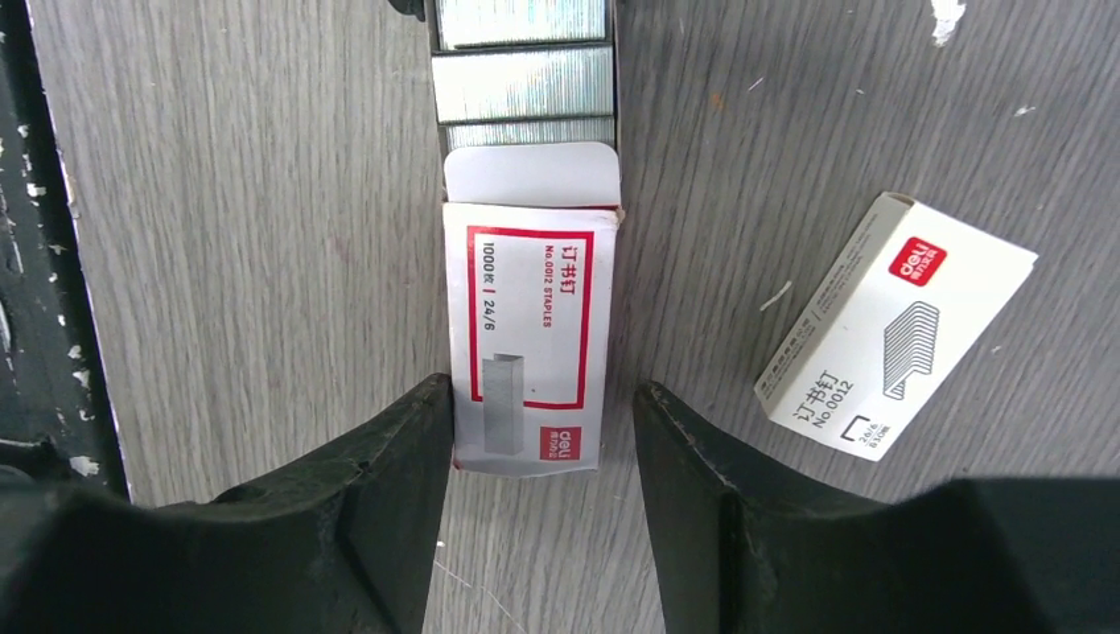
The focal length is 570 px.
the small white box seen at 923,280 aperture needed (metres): 0.033
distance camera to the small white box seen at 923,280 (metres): 0.117
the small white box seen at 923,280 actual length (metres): 0.055
